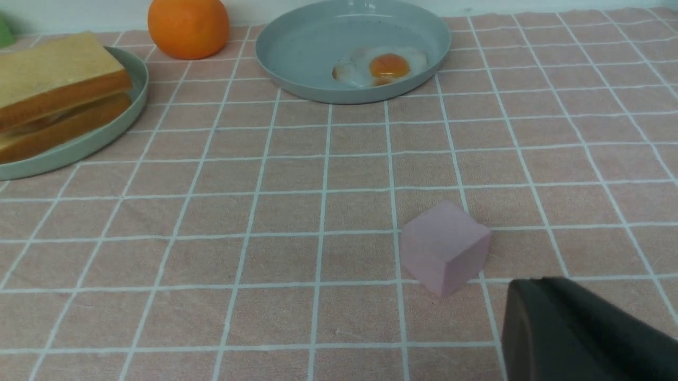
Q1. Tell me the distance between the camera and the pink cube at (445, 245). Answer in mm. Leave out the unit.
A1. 251

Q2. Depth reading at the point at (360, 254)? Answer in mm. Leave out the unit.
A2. 297

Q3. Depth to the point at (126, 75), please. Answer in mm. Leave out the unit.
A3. 376

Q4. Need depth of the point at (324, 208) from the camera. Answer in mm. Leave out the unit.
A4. 328

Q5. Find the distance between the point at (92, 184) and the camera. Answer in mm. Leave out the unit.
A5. 358

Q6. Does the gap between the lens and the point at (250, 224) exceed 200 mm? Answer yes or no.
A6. yes

